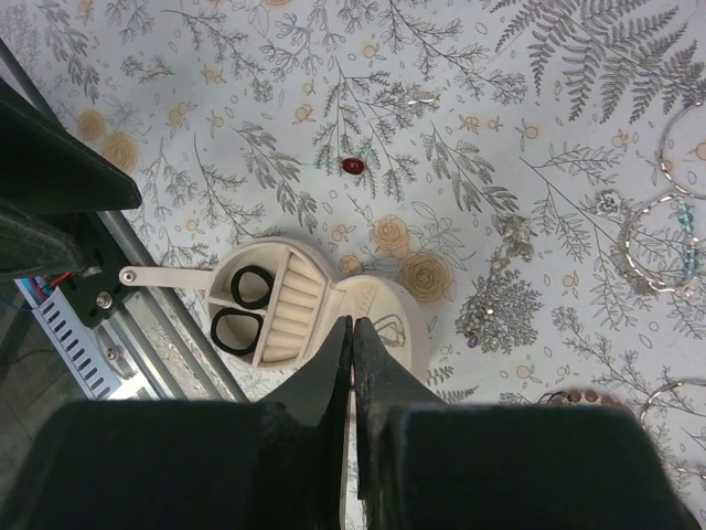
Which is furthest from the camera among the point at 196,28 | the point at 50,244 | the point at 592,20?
the point at 196,28

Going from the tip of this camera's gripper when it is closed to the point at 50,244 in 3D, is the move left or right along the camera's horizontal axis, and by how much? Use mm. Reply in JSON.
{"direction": "left", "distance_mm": 98}

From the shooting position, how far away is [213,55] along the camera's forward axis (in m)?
0.357

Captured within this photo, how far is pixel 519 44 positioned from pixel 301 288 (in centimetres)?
23.2

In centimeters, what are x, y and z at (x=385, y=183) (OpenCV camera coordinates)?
(2.2, -6.5, 32.8)

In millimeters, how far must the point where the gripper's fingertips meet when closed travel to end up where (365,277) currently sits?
142

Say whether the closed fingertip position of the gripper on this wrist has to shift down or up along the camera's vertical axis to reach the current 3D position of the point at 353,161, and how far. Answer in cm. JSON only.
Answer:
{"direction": "up", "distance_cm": 10.0}

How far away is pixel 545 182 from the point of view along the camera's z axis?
302 mm

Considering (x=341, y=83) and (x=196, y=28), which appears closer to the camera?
(x=341, y=83)

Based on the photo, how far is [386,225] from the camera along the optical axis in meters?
0.330

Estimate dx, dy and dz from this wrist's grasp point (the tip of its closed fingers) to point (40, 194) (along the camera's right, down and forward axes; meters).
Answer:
(-0.131, -0.050, 0.028)

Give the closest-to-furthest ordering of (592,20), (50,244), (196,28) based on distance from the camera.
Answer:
(50,244) < (592,20) < (196,28)

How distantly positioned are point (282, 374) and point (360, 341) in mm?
259

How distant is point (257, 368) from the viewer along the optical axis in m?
0.321

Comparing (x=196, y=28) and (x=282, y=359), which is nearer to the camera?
(x=282, y=359)

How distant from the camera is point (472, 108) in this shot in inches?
12.23

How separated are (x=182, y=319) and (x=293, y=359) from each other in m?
0.122

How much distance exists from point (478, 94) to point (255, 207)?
0.192 meters

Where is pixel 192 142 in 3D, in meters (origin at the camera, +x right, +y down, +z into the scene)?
(-0.140, -0.108, 0.366)

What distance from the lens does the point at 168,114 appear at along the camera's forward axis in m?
0.370

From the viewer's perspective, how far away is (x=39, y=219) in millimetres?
138

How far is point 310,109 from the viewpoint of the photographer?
0.339 m

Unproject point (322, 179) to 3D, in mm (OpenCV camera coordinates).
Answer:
(-27, -71, 340)

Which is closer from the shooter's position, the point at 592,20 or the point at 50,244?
the point at 50,244

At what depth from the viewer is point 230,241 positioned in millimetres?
363

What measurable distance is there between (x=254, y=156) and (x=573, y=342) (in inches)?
11.08

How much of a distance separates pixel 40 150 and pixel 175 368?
10.11 inches
